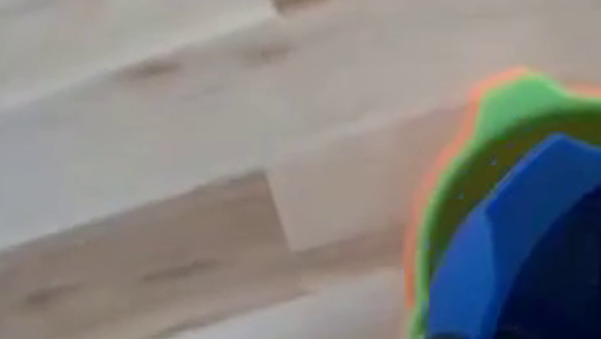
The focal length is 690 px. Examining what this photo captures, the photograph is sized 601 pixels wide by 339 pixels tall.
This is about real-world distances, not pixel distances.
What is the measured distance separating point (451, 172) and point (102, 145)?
0.411 feet

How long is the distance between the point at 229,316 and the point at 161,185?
48 mm

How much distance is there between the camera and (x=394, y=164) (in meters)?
0.22

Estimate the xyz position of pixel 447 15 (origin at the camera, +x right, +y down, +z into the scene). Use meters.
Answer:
(0.047, -0.048, 0.218)

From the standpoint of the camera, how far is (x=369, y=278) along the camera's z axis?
21.8 centimetres

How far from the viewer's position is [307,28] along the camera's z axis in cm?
22.7

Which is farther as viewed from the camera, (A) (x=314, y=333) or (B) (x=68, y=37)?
(B) (x=68, y=37)

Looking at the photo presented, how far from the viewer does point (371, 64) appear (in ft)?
0.73

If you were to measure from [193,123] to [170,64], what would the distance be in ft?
0.07

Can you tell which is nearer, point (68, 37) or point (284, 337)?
point (284, 337)

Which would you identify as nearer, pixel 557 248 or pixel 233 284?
pixel 557 248

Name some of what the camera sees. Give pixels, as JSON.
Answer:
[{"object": "green cup", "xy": [534, 128]}]

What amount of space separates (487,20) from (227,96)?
0.09m

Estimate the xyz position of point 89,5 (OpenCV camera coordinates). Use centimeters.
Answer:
(-6.7, -5.2, 24.2)

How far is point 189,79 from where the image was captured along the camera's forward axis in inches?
9.20

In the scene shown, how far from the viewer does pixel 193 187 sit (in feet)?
0.76

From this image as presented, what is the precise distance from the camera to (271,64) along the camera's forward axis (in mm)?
229

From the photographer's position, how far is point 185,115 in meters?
0.23
